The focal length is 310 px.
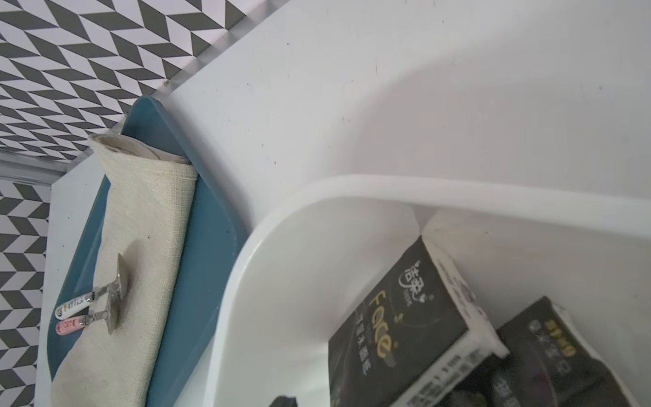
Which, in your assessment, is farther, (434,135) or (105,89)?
(105,89)

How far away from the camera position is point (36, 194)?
20.45 inches

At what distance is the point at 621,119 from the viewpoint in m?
0.101

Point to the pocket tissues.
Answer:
(396, 346)

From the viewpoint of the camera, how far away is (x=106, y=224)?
31.3cm

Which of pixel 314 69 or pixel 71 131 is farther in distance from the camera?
pixel 71 131

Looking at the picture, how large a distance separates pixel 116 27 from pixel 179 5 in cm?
5.7

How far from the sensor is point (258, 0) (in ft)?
0.714

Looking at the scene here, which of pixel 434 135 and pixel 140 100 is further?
pixel 140 100

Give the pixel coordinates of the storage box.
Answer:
(416,189)

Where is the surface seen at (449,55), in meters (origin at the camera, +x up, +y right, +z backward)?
(0.061, 0.056, -0.141)

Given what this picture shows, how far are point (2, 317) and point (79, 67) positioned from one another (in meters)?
0.414

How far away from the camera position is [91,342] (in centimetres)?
29.5

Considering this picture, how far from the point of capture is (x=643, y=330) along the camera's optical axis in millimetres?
88

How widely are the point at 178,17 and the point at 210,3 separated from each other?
0.093ft

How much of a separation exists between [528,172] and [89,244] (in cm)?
41.0

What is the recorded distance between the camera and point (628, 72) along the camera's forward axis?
0.102 m

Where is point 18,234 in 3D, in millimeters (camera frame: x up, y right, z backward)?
(-46, -461, -499)

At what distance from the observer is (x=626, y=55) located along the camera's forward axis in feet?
0.339
